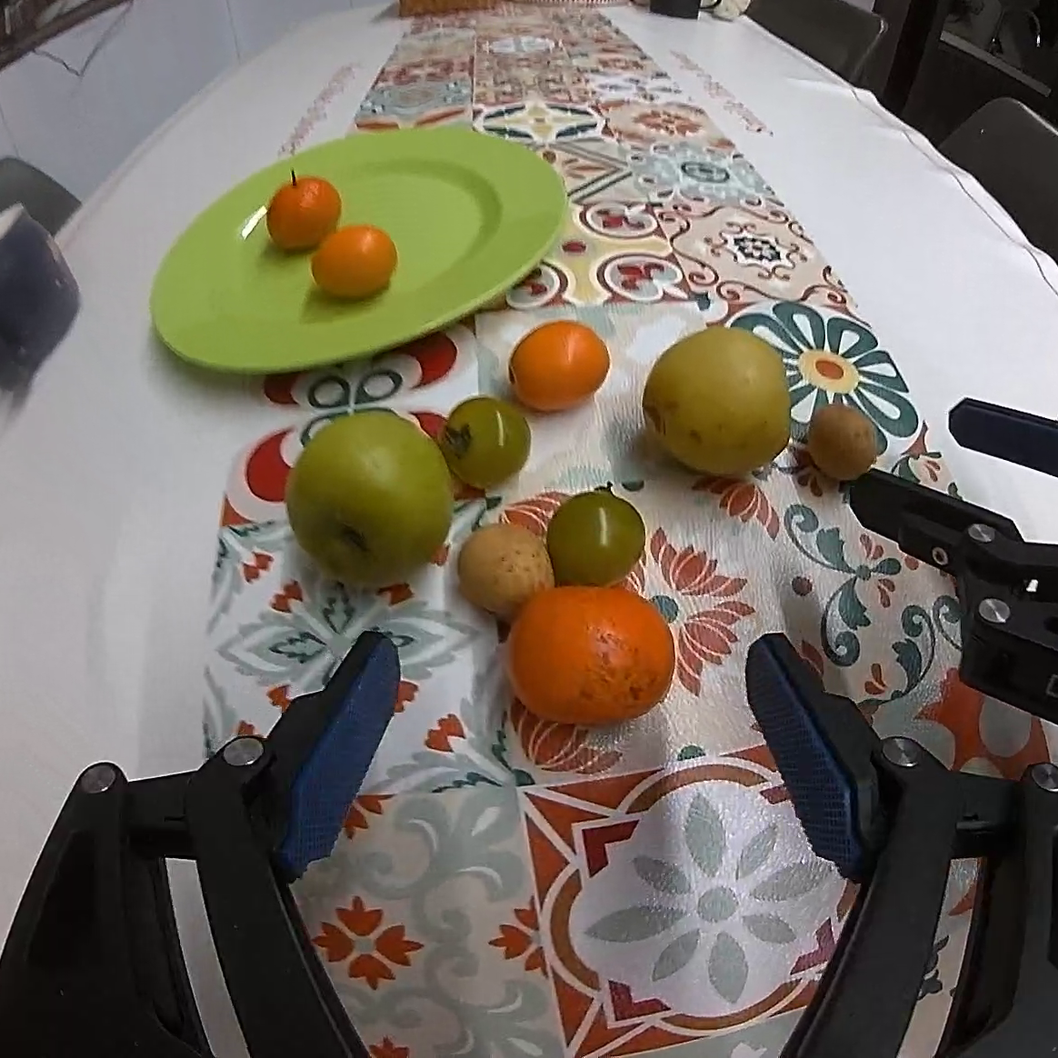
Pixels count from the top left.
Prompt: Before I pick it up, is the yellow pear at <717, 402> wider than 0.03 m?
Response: Yes

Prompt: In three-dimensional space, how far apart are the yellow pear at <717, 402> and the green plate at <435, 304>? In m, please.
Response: 0.116 m

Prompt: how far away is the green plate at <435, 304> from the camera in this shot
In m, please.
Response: 0.205 m

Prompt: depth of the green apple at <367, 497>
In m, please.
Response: 0.134 m

